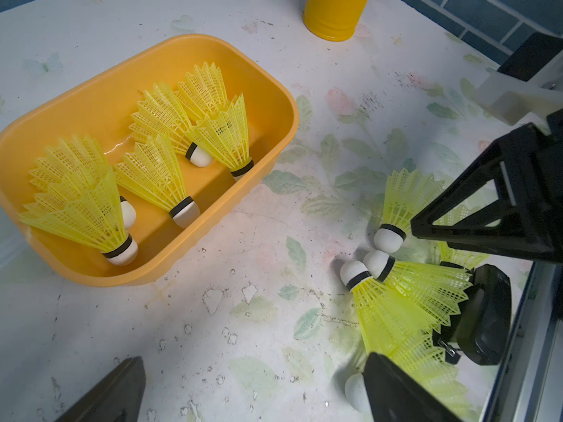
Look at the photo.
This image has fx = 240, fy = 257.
**Going straight to the neon yellow-green shuttlecock near (x=220, y=135) from the yellow cup near (x=330, y=16), does the wrist move toward the image's right or left side?**
left

**Turn this photo 90° to the right: does the yellow cup near (x=330, y=16) end up above or below the neon yellow-green shuttlecock near (x=220, y=135)?**
below

